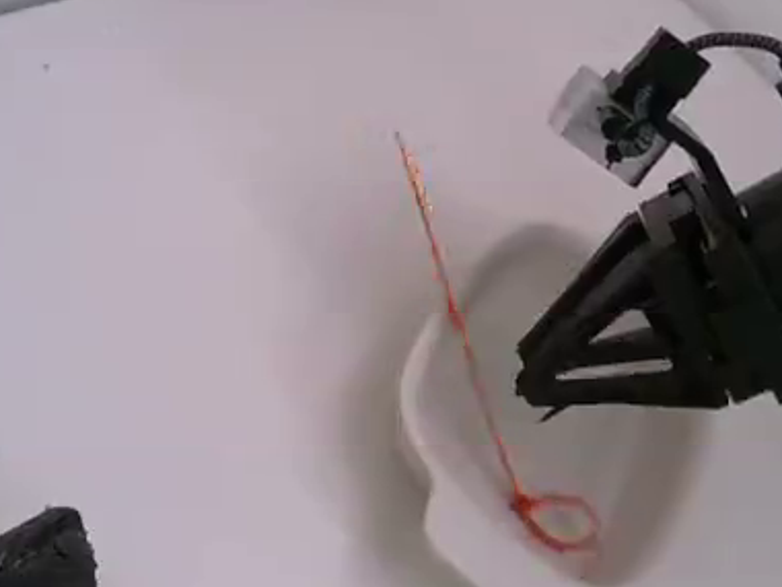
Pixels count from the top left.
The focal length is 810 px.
sideways move to the white bowl at (427, 435):
Left 22 mm
the white bowl at (427, 435) along-axis offset from the gripper tips:
182 mm
